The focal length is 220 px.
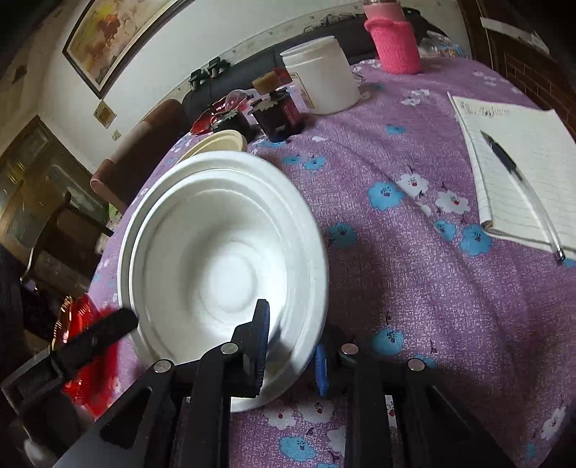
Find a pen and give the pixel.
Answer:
(509,163)

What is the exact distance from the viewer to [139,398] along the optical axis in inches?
1.95

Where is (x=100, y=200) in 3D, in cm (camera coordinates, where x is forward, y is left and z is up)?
(239.9, 274.4, 72.0)

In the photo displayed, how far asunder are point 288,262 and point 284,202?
2.8 cm

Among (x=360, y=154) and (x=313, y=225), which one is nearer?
(x=313, y=225)

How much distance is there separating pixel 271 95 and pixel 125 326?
0.975 ft

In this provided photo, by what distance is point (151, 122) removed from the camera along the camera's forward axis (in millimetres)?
1226

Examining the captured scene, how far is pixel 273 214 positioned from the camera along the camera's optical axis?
0.350 feet

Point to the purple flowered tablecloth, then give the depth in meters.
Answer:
(414,281), 0.113 meters

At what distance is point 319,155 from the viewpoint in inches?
8.39

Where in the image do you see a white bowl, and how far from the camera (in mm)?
(223, 252), 150 mm

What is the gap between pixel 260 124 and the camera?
26.5 centimetres

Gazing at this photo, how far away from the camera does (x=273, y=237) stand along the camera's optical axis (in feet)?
0.409

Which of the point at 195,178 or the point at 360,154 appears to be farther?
the point at 360,154

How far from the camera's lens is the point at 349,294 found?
0.130 meters

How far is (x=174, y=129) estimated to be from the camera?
1.413m

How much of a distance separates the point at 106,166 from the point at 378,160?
1497mm

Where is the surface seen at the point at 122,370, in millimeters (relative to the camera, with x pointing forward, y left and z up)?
(188, 201, -152)

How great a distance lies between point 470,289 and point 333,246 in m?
0.100

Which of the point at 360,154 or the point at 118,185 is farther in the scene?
the point at 118,185
